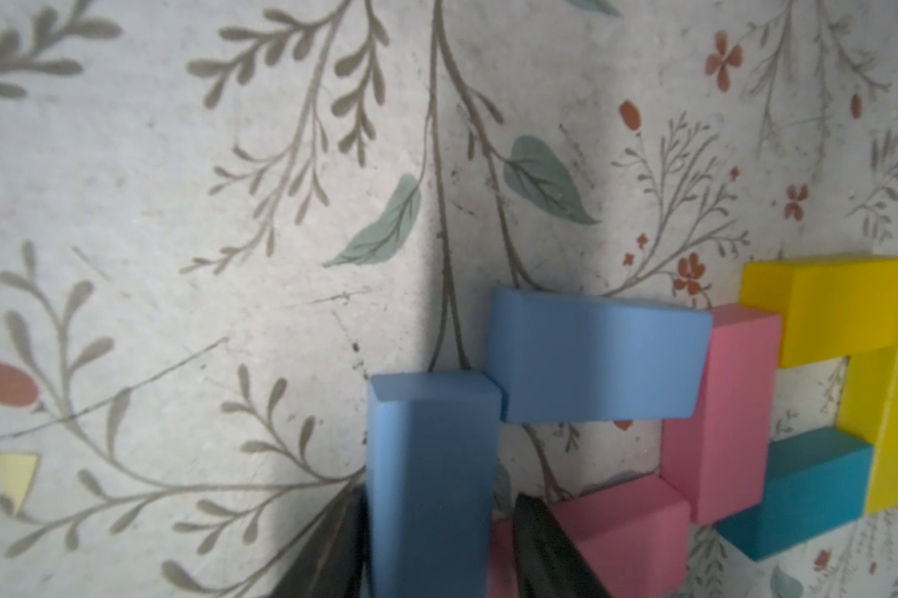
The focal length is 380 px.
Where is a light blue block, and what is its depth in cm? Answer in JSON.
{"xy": [595, 361], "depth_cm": 9.5}
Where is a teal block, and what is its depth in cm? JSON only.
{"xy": [803, 498], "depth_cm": 13.6}
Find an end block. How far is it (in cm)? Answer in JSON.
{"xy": [433, 432], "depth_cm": 8.1}
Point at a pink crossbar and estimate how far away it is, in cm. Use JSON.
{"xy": [724, 451], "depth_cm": 11.7}
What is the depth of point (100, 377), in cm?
7.6
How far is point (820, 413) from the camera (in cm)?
15.5
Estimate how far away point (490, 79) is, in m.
0.09
